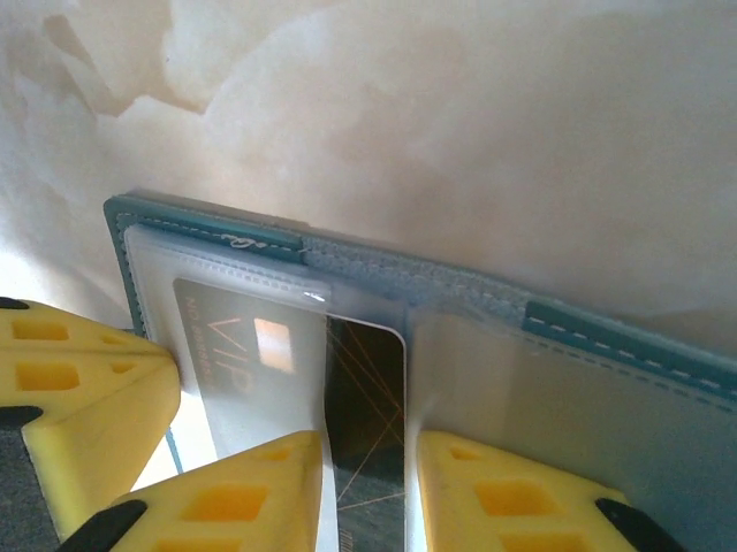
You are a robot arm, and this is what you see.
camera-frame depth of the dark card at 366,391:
8.9 cm.
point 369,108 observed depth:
7.0 cm.
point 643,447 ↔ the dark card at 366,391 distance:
4.7 cm.
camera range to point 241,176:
8.9 cm.
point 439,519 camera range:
6.9 cm.
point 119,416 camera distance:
9.0 cm.
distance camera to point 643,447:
7.0 cm.
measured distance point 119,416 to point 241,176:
5.4 cm.
